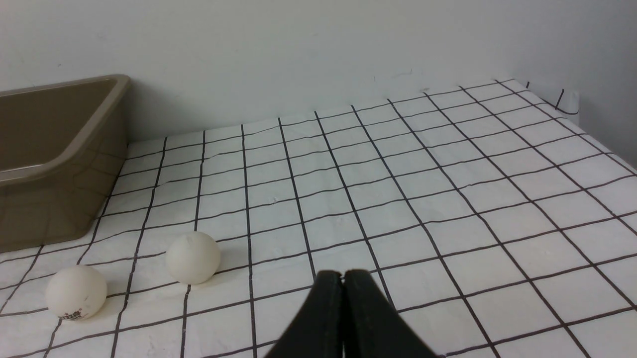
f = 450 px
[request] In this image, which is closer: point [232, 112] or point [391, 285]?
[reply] Point [391, 285].
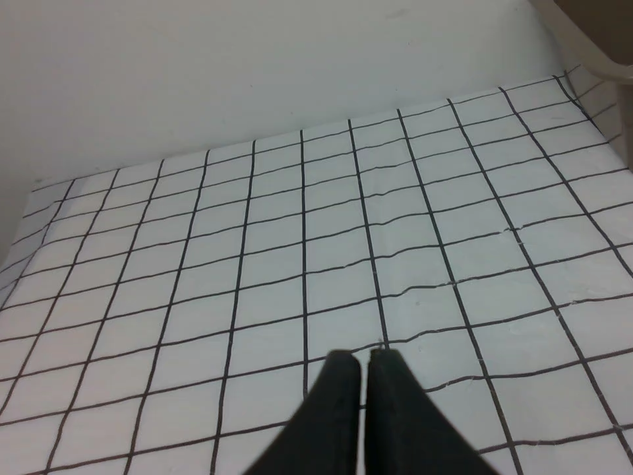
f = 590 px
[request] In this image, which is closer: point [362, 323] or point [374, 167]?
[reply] Point [362, 323].
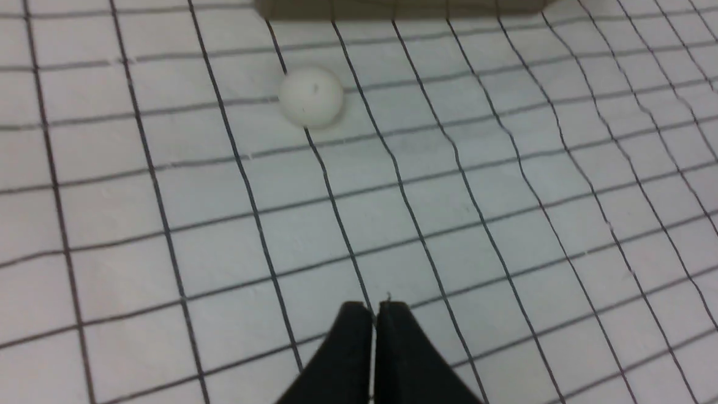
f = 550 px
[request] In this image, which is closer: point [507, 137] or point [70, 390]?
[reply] Point [70, 390].
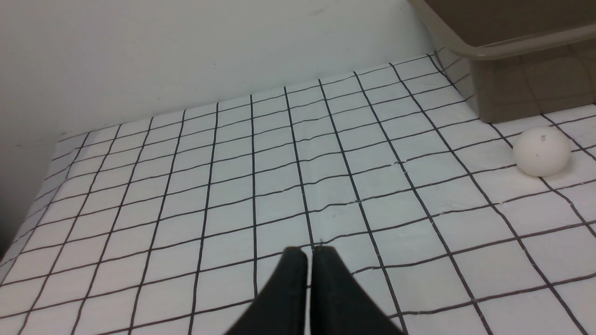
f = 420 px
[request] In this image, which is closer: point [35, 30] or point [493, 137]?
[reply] Point [493, 137].
